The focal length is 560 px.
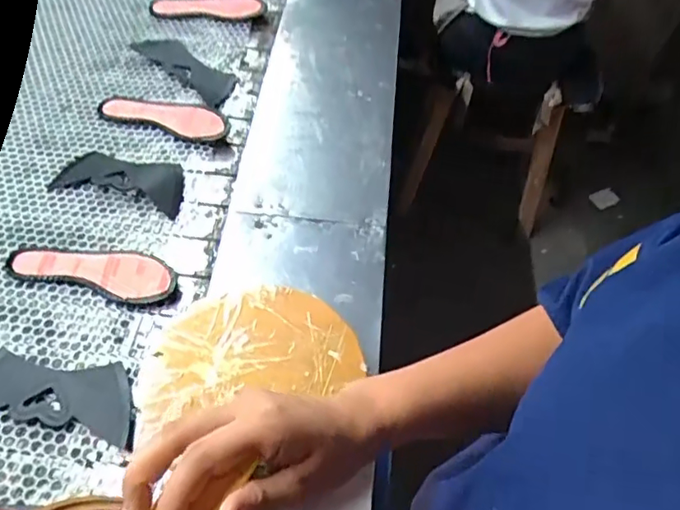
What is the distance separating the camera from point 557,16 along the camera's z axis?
116.1cm

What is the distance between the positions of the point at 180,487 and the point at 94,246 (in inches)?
24.50

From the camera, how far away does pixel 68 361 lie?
71.0cm

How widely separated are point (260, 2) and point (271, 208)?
0.55m

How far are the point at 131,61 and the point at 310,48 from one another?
33.0 centimetres

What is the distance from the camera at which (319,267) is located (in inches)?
30.71

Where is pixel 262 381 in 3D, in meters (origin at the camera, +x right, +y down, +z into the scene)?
(-0.085, 0.139, 0.614)

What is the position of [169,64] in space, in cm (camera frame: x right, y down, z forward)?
(-31.4, -35.1, 103.1)

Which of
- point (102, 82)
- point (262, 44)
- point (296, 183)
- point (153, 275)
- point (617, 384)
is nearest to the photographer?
point (617, 384)

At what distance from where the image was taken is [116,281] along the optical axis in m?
0.77

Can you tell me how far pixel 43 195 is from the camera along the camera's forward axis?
33.70 inches

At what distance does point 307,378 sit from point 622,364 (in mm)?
418

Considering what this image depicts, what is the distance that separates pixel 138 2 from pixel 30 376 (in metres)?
0.78

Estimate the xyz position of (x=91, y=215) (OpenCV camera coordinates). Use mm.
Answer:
(-372, -60, 839)

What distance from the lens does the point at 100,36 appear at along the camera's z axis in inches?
41.65

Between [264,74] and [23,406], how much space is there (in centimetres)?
71.4

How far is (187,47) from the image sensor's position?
3.511 ft

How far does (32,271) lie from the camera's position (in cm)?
77.2

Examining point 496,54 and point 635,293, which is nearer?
point 635,293

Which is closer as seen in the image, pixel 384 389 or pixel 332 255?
pixel 384 389

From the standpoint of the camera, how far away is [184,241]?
0.83 meters

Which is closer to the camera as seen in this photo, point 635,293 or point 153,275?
point 635,293

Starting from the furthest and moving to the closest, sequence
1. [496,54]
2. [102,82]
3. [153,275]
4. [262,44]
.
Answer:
[496,54] → [262,44] → [102,82] → [153,275]
